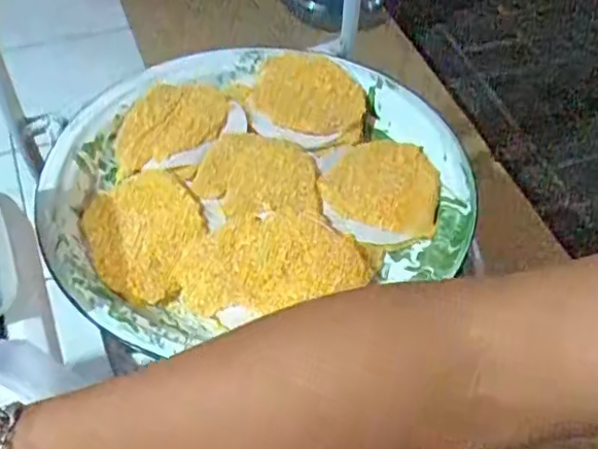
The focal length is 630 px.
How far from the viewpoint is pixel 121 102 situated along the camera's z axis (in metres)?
0.63

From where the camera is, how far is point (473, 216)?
539 mm

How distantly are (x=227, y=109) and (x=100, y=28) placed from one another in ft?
3.18

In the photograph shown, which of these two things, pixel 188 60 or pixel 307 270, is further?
pixel 188 60

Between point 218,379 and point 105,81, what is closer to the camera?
point 218,379

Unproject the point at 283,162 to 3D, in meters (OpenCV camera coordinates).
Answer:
(-0.014, -0.058, 0.587)

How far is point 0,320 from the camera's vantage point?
1.420 ft

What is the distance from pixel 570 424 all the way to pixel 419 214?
0.32 metres

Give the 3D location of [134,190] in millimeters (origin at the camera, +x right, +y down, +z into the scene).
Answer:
(-149, -31, 566)

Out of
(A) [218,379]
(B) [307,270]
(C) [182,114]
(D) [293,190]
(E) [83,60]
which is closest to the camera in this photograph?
(A) [218,379]

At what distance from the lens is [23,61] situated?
159.0 cm

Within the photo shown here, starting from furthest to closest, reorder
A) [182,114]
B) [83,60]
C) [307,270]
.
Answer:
[83,60] → [182,114] → [307,270]

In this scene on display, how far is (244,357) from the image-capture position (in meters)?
0.26

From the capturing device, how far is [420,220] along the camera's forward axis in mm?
558

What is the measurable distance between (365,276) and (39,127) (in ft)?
1.24

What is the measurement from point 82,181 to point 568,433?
18.57 inches

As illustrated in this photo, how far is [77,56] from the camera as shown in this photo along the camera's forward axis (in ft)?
5.02

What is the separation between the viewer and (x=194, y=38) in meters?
1.49

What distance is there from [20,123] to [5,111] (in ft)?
0.06

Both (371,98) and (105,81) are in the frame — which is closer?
(371,98)

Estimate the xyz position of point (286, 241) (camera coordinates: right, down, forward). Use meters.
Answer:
(-0.010, 0.014, 0.518)

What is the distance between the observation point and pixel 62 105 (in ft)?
5.33

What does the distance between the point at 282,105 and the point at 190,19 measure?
0.93 metres
